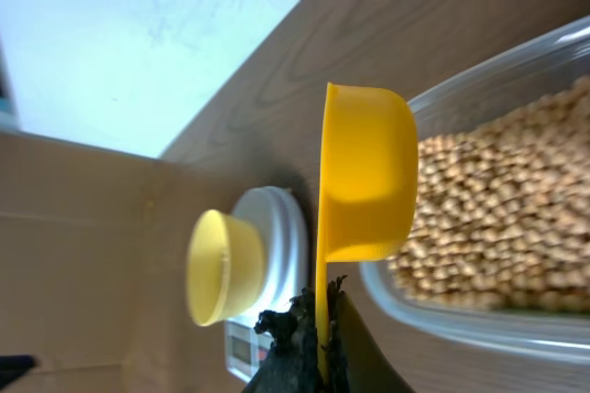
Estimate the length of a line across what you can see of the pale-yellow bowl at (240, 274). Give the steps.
Physical size ~ 9.9 cm
Edges: (225, 215), (225, 318)
Size in pixels = 318 - 215 = 103 px
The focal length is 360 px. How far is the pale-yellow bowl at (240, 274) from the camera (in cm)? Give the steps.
Distance from the camera = focal length * physical size / size in pixels = 360 * 9.9 / 103 = 34.6 cm
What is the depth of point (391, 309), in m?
0.180
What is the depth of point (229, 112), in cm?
63.6
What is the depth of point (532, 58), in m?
0.145
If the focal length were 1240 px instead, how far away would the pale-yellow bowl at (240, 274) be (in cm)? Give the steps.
Distance from the camera = focal length * physical size / size in pixels = 1240 * 9.9 / 103 = 119.2 cm
